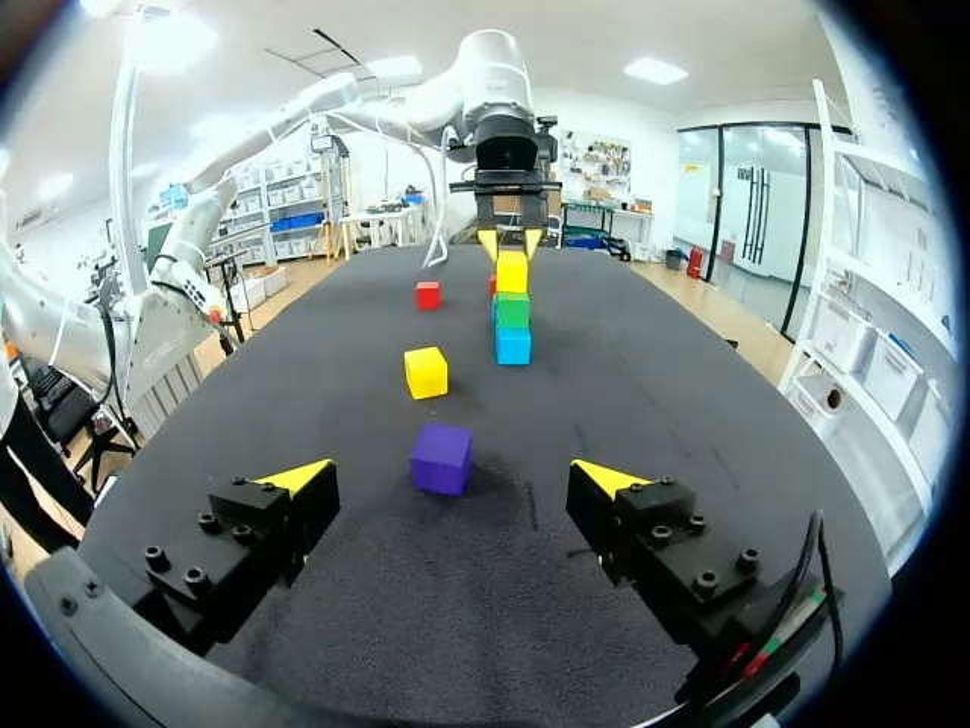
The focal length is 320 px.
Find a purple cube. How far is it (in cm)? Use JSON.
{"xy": [438, 458], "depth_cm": 16.8}
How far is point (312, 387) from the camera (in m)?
0.277
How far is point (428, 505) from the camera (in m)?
0.173
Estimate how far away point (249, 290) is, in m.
2.501
